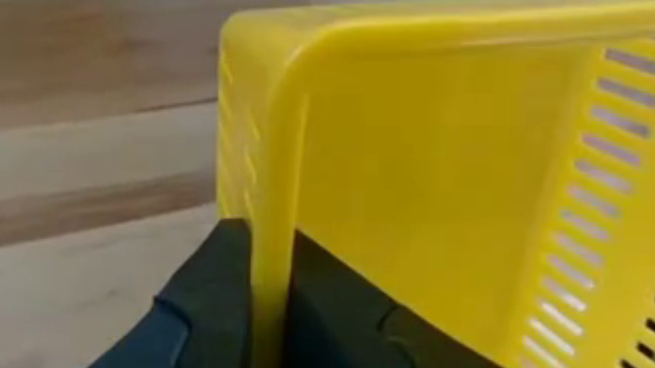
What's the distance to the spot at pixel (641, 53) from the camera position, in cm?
The depth is 18.7 centimetres.
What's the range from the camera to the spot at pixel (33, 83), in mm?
The depth is 208 millimetres.
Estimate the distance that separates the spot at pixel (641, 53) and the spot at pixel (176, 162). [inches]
About 6.3 inches.
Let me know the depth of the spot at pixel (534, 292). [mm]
That's 216 millimetres.
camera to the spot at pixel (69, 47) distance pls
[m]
Estimated at 0.212 metres.
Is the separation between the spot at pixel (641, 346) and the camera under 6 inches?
nope
